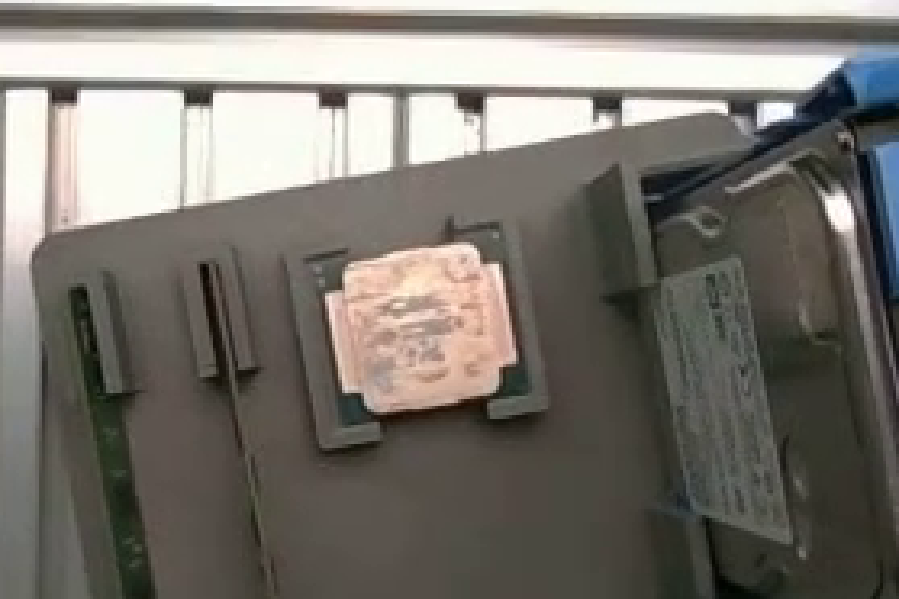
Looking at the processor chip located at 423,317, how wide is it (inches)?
1.9 inches
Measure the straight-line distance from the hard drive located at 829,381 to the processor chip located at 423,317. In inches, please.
5.3 inches
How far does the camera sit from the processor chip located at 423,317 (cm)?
34.8 centimeters
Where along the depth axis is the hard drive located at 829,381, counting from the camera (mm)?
231 millimeters
